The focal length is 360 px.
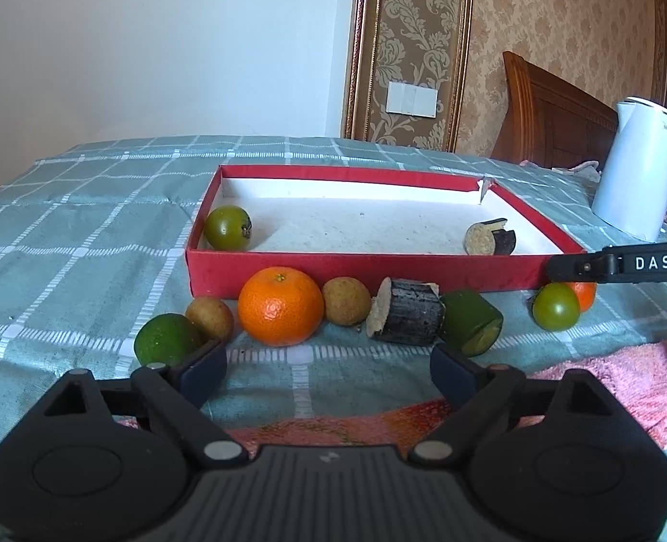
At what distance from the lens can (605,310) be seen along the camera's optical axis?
0.244 meters

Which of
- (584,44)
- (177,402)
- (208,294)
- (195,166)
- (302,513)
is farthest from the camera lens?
(584,44)

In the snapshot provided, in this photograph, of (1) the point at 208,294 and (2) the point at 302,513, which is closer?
(2) the point at 302,513

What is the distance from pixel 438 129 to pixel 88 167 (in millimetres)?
944

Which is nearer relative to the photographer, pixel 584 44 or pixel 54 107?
pixel 54 107

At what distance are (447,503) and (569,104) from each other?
1.673 metres

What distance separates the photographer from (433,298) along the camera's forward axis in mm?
181

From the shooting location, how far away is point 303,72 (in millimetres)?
857

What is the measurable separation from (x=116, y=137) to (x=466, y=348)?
36.27 inches

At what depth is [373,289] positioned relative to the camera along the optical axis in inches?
8.82

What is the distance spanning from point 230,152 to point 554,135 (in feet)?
4.116

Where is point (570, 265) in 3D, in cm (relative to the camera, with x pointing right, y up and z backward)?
(15.1, 0.2, -19.4)

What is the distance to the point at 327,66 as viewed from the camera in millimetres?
873

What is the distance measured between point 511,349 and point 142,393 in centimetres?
19.8

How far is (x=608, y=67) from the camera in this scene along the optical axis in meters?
1.273

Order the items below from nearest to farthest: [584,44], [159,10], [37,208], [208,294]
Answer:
[208,294] < [37,208] < [159,10] < [584,44]

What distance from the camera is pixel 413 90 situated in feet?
2.990

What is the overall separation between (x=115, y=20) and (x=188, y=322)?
89.7 centimetres

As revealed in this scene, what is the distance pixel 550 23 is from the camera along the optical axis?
1.019m

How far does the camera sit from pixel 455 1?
0.808m

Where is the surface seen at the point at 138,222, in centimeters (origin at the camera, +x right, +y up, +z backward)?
(-18.0, 4.4, -29.4)

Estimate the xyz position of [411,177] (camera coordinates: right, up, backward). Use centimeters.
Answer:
(8.9, 10.6, -39.2)
